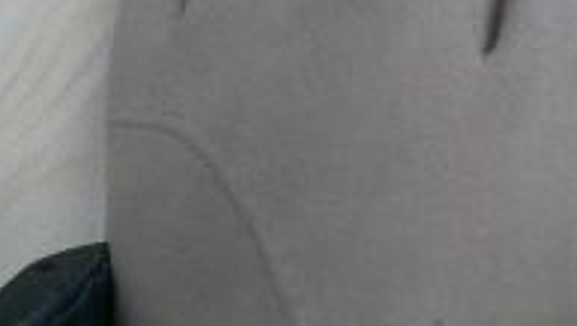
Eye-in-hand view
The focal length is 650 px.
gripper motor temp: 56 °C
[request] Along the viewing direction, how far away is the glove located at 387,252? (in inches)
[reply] Around 3.5 in.
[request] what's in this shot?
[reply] A close-up of a soft grey-beige item with a curved seam, possibly a glove, on a pale wood-grain surface, with a dark object at the lower left.
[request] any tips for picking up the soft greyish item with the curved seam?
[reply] pinch a fold or edge gently
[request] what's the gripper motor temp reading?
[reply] 56 °C
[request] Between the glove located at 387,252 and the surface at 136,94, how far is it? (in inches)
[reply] The distance is about 1.9 in.
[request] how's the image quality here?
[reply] soft, a bit blurry and dim
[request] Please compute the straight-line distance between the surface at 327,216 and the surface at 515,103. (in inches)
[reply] About 1.3 in, straight-line.
